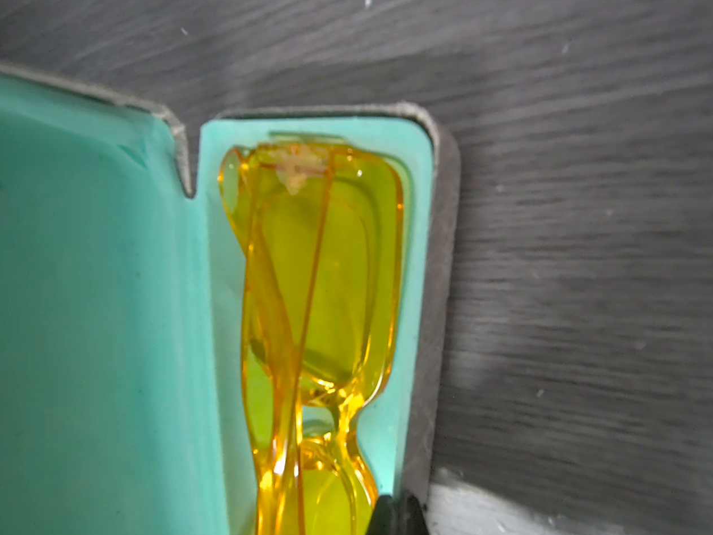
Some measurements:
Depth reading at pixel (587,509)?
Looks like 3.2 in.
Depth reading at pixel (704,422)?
Looks like 2.6 in.
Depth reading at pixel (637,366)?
Looks like 2.8 in.
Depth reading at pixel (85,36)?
Looks like 6.4 in.
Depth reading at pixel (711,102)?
Looks like 2.4 in.
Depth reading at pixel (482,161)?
Looks like 3.3 in.
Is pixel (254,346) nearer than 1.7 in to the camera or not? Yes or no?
no
